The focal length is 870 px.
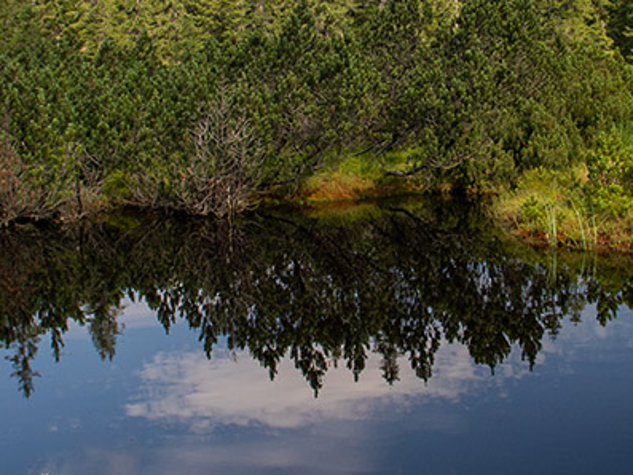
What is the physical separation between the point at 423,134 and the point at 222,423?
1511 centimetres

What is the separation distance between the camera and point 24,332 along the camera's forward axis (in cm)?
1378

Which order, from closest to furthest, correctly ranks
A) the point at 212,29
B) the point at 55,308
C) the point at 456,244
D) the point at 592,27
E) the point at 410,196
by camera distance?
the point at 55,308
the point at 456,244
the point at 410,196
the point at 592,27
the point at 212,29

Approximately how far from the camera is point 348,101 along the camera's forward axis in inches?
883

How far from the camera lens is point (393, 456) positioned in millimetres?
8746

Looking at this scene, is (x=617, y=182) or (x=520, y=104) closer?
(x=617, y=182)

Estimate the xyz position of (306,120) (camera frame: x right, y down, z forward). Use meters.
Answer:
(-0.24, -3.05, 22.56)

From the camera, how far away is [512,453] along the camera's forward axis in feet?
28.2

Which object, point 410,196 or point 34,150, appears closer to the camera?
point 34,150

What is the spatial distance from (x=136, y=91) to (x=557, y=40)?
12.9 meters

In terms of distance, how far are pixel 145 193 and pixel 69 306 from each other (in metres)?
8.30

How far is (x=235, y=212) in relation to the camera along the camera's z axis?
75.3ft

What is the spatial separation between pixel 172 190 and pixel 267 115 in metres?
3.07

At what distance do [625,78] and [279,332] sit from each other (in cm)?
1931

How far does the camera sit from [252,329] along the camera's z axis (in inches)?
534

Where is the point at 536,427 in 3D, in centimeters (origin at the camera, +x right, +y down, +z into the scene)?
(232, 200, 921)

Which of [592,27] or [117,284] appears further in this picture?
[592,27]

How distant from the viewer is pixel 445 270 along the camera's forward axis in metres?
16.2

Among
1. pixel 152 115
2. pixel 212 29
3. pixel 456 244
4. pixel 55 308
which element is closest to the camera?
pixel 55 308

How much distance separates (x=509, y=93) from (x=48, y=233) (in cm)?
1235

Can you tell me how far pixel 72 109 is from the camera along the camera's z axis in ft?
70.5

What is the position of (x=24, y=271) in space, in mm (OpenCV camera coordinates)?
(-5678, 652, 17257)

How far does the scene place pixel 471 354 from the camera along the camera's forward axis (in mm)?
11829
